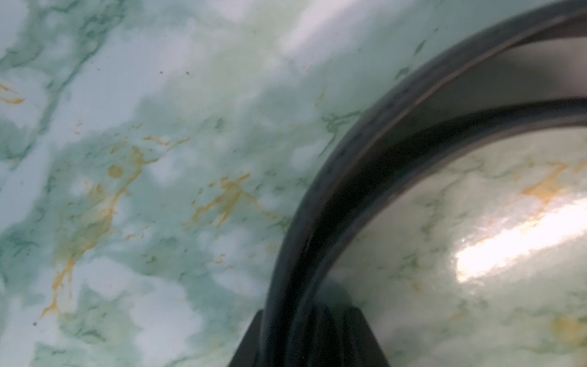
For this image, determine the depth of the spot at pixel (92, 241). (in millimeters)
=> 107 millimeters.
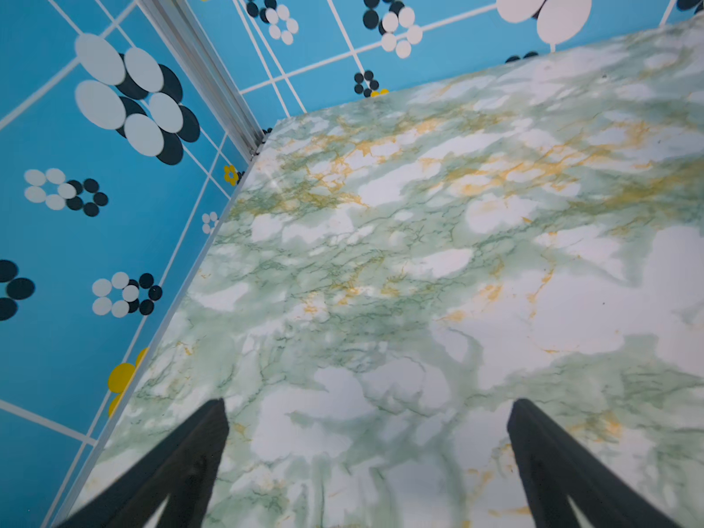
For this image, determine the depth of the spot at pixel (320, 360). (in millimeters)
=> 233 millimeters.
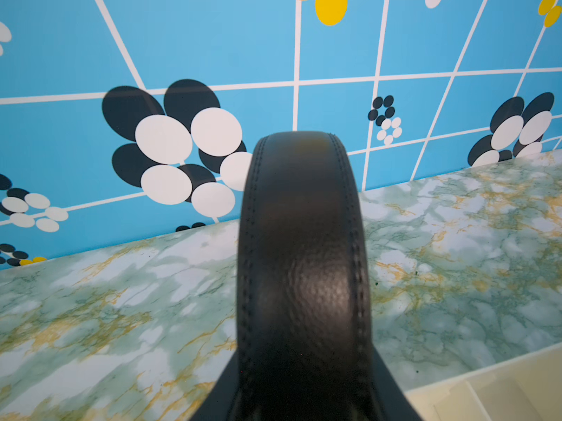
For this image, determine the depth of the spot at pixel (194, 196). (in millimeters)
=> 321 millimeters.
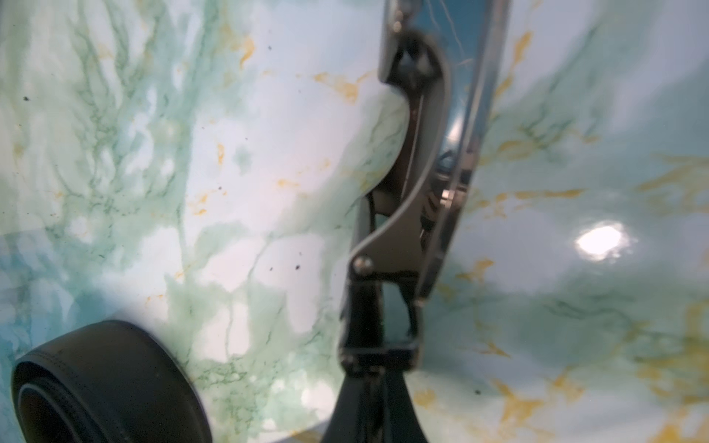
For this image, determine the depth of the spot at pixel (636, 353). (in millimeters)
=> 69 millimeters.
